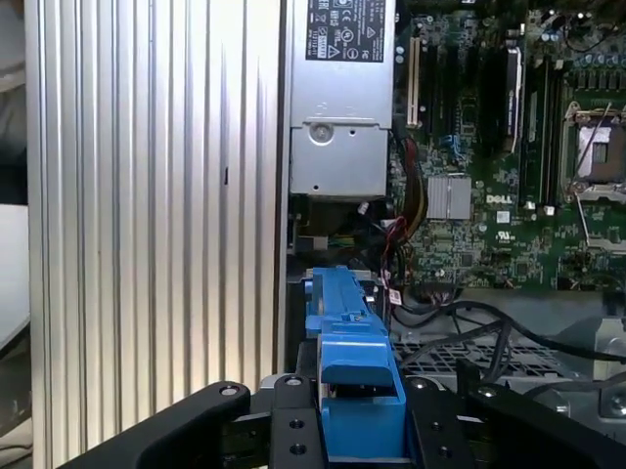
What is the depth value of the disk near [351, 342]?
107 millimeters
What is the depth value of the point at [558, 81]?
380 millimeters
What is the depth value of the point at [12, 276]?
506 millimeters
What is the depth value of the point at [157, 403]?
432 millimeters
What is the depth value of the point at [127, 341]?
431 millimeters
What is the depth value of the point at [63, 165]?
430 millimeters
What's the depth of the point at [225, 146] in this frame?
424 millimeters
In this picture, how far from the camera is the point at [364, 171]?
251 millimeters
